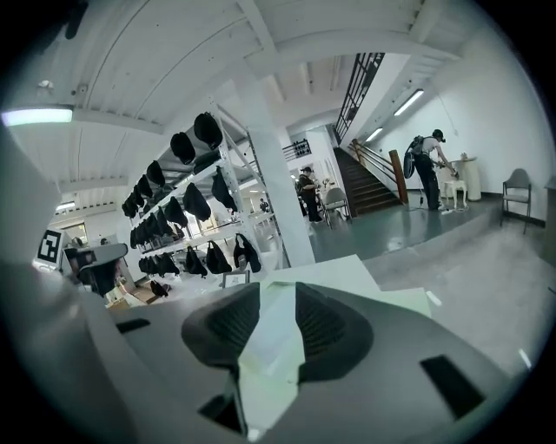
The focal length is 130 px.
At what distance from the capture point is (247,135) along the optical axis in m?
1.161

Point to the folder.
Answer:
(264, 342)

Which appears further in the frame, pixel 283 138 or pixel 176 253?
pixel 283 138

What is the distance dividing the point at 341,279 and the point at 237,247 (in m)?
0.566

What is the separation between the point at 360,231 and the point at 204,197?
2326 mm

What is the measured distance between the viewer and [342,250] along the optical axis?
64.11 inches

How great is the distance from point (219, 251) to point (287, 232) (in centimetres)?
59.6

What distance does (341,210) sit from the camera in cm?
270.8

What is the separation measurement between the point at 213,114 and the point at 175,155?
0.378 meters

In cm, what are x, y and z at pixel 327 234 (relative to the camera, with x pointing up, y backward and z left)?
(-27.5, -233.7, -92.3)

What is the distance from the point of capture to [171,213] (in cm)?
80.7

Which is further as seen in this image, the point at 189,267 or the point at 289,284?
the point at 189,267

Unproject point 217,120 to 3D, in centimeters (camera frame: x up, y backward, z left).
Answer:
(60.4, -64.7, 36.4)

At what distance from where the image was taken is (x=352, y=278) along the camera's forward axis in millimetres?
408

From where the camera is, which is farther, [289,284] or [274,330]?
[289,284]

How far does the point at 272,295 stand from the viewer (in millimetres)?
447

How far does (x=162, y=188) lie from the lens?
112.9cm

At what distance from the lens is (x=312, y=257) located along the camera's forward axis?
3.929 ft

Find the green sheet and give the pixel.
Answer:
(405,299)
